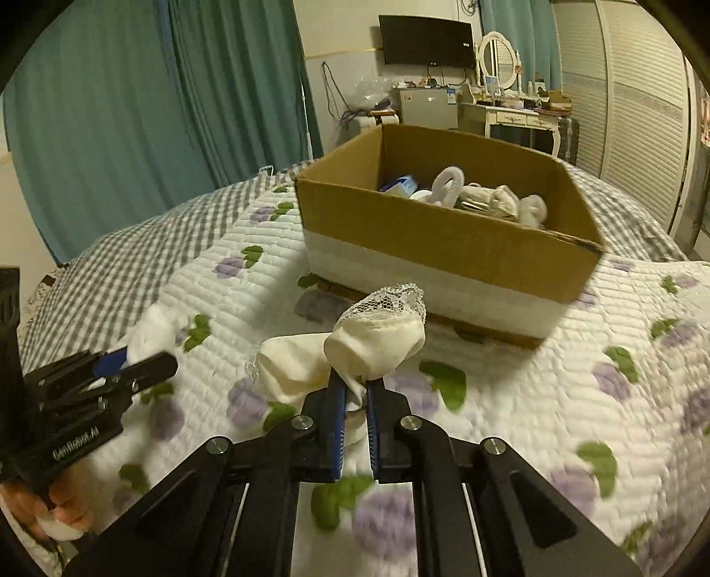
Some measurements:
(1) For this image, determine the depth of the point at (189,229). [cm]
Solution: 36.9 cm
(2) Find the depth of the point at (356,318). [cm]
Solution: 10.6 cm
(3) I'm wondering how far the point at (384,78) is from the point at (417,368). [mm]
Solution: 2060 mm
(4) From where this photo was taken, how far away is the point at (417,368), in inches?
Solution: 7.4 in
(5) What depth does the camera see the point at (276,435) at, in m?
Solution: 0.069 m
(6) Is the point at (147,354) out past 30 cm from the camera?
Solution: No
